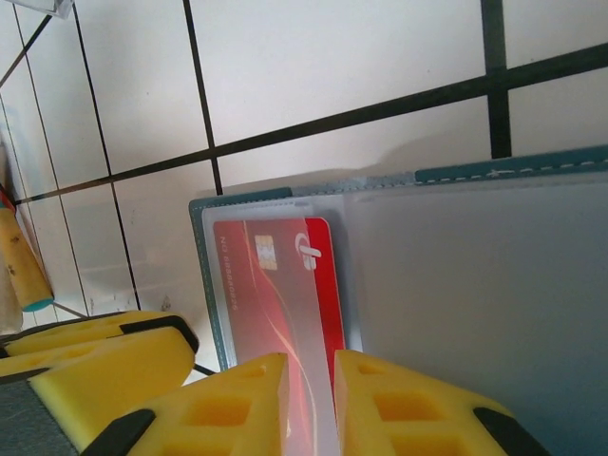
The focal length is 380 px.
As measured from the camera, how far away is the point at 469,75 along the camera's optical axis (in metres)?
0.078

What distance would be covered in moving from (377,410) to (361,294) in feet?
0.111

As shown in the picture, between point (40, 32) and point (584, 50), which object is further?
point (40, 32)

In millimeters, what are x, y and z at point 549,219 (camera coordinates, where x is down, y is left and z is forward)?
(-2, -42, 63)

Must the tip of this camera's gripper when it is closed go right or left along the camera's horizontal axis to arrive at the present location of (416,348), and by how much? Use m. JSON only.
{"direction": "right", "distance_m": 0.024}

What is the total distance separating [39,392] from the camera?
9.1cm

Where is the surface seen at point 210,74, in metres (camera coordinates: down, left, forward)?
(-0.056, 0.033, 0.133)

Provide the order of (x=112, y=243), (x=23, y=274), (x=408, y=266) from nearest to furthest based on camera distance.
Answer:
(x=408, y=266), (x=112, y=243), (x=23, y=274)

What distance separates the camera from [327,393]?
11.0 cm

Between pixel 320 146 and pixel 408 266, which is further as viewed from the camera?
pixel 320 146

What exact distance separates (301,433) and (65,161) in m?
0.237

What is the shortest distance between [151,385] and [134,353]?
0.41 inches

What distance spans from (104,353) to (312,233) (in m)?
0.066

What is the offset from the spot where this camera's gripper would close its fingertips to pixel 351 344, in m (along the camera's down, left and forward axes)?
(-0.005, -0.011, 0.006)

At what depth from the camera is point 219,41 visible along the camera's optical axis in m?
0.126

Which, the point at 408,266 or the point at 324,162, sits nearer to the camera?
the point at 408,266

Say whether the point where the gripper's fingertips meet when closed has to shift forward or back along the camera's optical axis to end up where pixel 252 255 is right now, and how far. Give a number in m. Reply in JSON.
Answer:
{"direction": "forward", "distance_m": 0.028}

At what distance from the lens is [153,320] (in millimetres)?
131

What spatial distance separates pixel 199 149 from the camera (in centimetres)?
14.7

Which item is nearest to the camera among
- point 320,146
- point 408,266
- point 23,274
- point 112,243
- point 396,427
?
point 396,427

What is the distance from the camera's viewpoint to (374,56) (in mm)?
91

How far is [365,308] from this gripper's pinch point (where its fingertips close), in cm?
2.0

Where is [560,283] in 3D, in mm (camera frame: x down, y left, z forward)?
(9, -44, 64)

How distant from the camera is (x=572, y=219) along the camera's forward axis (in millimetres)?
61

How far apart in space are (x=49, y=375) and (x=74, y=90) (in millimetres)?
187

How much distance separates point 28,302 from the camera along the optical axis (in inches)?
13.18
